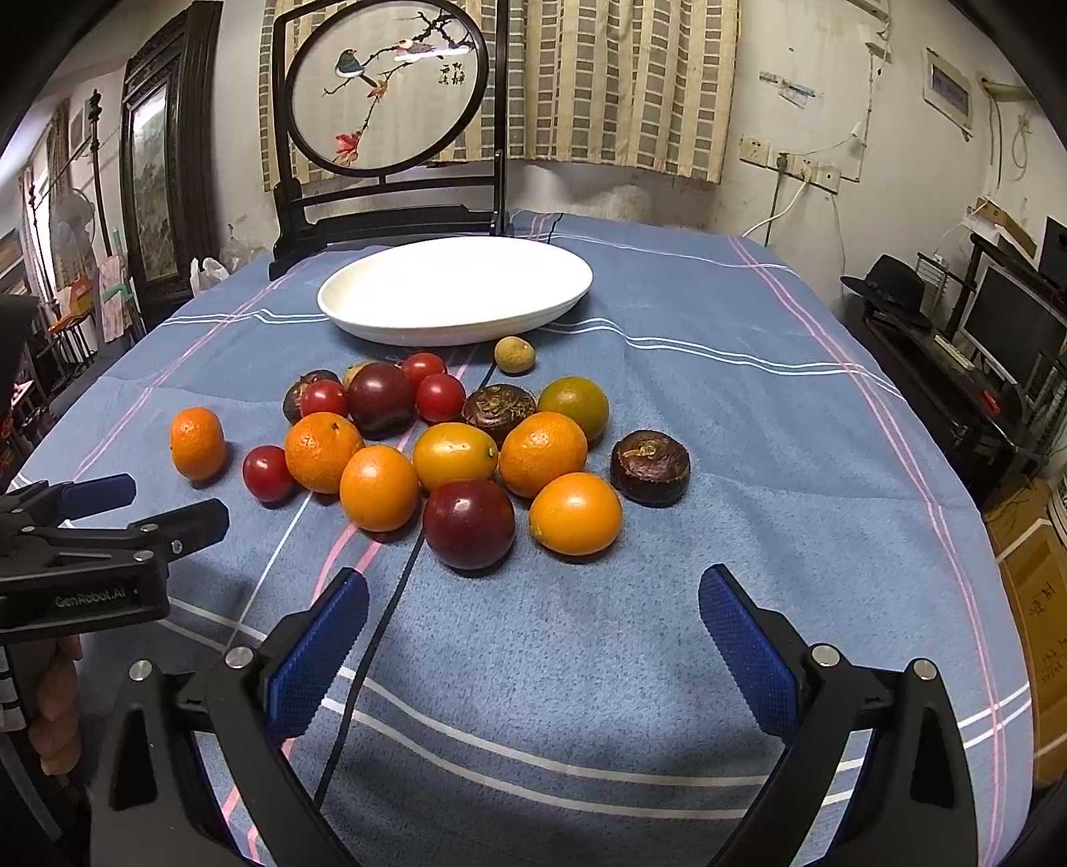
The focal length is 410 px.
[request] At which pixel can you see any small red tomatoes, and how far away, in m?
[reply] 440,397, 0.229 metres
[request] Locate a dark red plum and estimate the distance from the camera (m).
[reply] 469,524, 0.155 metres
[request] Locate any orange citrus with one point.
[reply] 576,514
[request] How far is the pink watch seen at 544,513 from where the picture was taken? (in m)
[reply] I don't see the pink watch anywhere in the frame.
